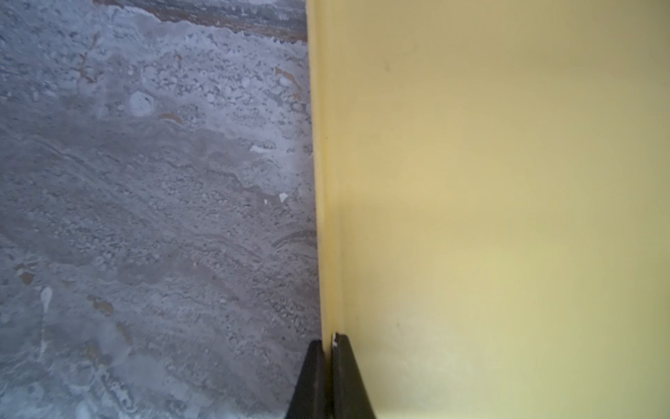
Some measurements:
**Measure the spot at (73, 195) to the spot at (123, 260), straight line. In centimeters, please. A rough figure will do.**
3

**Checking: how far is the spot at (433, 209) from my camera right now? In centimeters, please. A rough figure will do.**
9

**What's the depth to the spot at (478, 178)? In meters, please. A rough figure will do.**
0.09

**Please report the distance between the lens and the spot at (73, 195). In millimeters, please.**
98

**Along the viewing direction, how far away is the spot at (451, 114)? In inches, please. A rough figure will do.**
4

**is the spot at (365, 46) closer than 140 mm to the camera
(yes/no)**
yes

